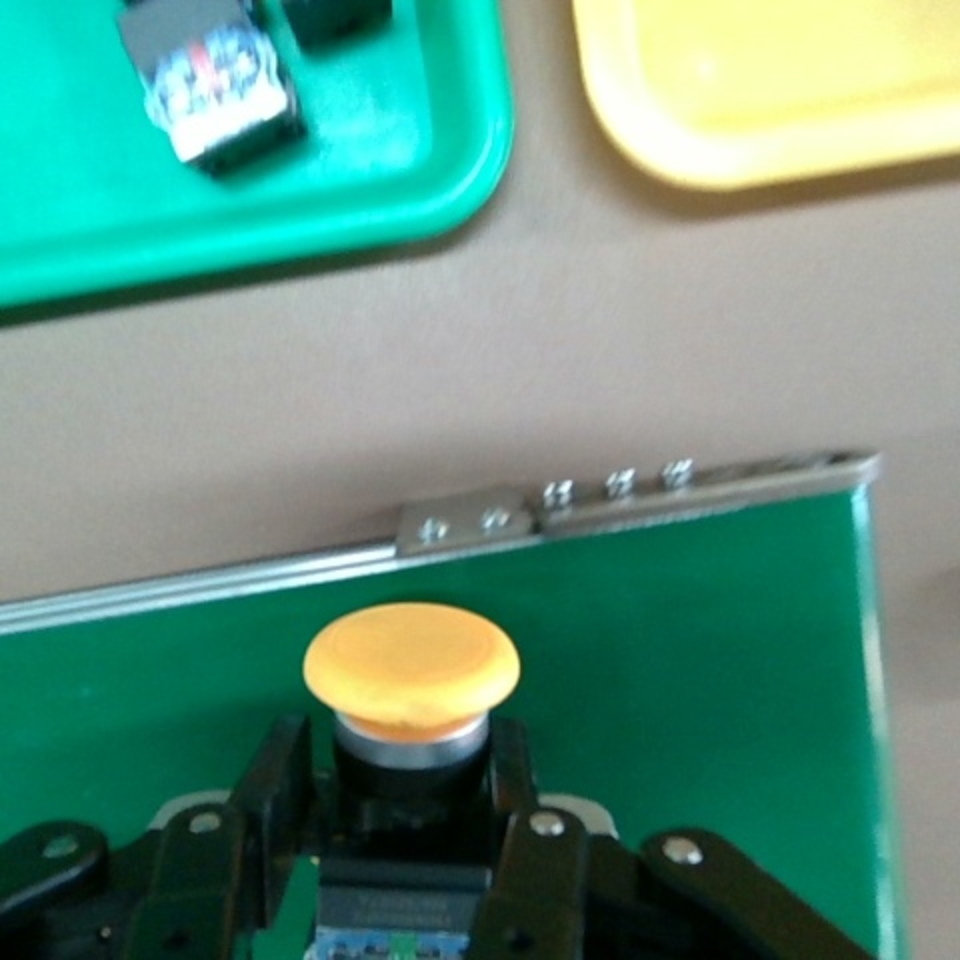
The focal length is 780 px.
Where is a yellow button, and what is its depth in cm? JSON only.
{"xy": [411, 671], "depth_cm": 14.4}
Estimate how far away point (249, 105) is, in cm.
20.4
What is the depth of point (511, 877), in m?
0.101
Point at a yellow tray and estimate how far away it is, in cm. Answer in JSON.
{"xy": [731, 95], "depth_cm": 22.6}
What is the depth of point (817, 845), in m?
0.193
